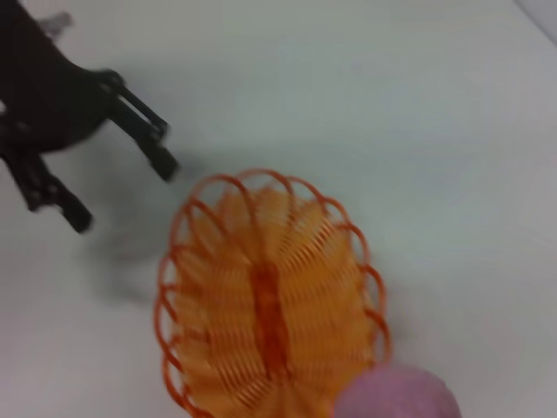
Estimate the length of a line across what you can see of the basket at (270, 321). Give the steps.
Real size ≈ 13.8 cm
Edge pixels: (158, 293), (385, 293)
Size in pixels = 385 − 158 = 227 px
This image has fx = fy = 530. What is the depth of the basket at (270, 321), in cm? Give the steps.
Depth = focal length × real size ÷ size in pixels = 530 × 13.8 ÷ 227 = 32.2 cm
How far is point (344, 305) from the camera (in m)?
0.313
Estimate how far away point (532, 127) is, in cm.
44.4
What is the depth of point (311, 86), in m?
0.473
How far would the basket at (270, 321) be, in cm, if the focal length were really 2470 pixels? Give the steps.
Depth = focal length × real size ÷ size in pixels = 2470 × 13.8 ÷ 227 = 150.2 cm
